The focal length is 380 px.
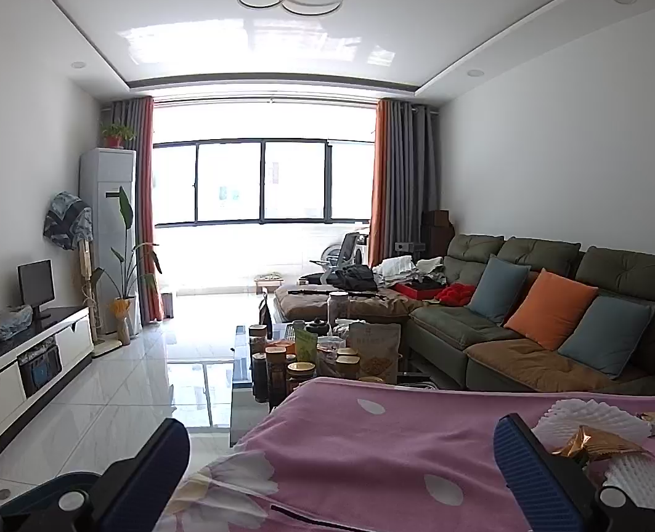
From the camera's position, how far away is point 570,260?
72.15 inches

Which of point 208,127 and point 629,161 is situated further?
point 208,127

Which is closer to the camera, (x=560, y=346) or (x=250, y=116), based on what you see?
(x=560, y=346)

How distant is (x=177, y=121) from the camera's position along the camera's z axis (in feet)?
13.325

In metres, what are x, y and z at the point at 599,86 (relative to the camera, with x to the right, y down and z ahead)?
(1.603, -1.149, 1.651)

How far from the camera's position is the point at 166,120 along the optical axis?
397.9 centimetres

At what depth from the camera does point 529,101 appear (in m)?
2.339

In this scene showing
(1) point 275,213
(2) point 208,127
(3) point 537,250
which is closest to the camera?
(3) point 537,250

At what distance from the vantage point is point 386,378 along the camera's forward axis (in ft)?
3.703

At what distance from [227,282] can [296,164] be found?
71.42 inches

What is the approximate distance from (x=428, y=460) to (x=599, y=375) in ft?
4.396

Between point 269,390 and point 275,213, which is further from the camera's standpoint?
point 275,213

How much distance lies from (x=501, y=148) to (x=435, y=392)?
2847 mm

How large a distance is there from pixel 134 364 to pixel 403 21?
3.035 meters

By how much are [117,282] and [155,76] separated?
1.881m

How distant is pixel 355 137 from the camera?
4.954 metres

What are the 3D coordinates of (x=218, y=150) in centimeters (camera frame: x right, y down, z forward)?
(-145.1, -157.0, 477.3)

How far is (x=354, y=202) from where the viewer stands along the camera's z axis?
5.207 metres

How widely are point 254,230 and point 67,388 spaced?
338.7 centimetres

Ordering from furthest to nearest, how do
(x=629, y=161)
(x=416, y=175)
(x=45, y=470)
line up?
1. (x=416, y=175)
2. (x=629, y=161)
3. (x=45, y=470)

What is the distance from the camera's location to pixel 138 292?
321.3 centimetres

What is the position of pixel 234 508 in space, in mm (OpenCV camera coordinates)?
(-68, 169, 222)

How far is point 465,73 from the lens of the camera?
2804 millimetres
